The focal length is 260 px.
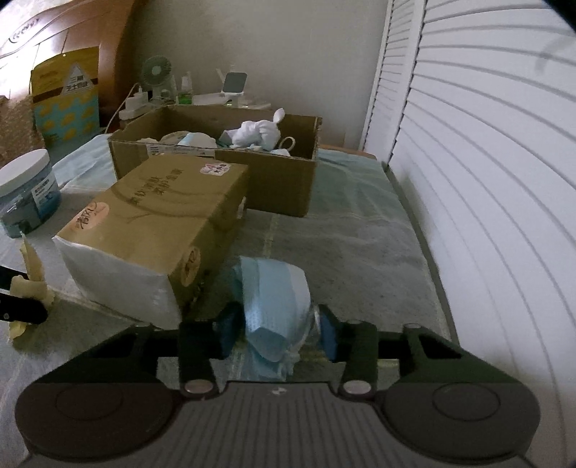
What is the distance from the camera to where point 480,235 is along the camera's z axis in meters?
0.17

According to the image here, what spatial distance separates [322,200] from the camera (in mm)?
286

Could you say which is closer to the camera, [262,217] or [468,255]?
[468,255]

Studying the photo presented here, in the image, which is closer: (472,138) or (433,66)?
(472,138)

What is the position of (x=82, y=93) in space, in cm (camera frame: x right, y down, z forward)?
(-63.8, -49.9, 58.9)

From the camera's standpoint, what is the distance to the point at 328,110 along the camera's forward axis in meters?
0.85

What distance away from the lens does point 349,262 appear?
0.21 meters

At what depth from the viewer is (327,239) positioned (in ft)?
0.76

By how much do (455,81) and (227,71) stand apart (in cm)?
83.0

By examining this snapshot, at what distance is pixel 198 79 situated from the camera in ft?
2.69

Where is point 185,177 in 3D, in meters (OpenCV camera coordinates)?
(-0.068, -0.051, 0.185)

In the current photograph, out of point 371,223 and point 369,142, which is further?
point 369,142

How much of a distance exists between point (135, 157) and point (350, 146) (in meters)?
0.84

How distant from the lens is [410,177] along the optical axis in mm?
337

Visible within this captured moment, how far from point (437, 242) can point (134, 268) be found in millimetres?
269

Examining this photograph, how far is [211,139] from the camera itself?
259 mm

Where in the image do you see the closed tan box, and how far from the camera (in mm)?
[154,219], 145 mm

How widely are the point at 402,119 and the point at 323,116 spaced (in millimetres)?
551
